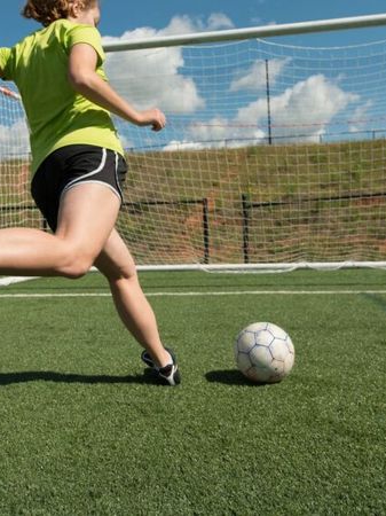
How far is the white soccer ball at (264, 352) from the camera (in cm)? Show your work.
Opposite edges: (265, 321), (265, 383)
True size ≈ 30.1 cm
Apparent size = 383 − 321 = 62 px
Focal length ≈ 530 px
Depth = focal length × true size / apparent size = 530 × 30.1 / 62 = 257.3 cm
